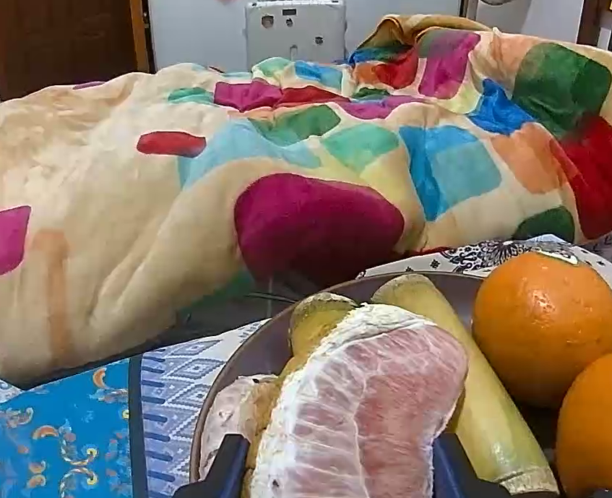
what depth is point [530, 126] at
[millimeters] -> 534 mm.
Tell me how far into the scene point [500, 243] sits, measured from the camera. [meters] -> 0.294 m.
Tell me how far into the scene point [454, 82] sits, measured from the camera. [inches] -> 28.8 in.
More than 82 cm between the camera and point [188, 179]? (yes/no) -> No.
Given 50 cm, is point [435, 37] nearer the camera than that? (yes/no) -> No.
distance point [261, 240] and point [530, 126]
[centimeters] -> 41.1 cm.
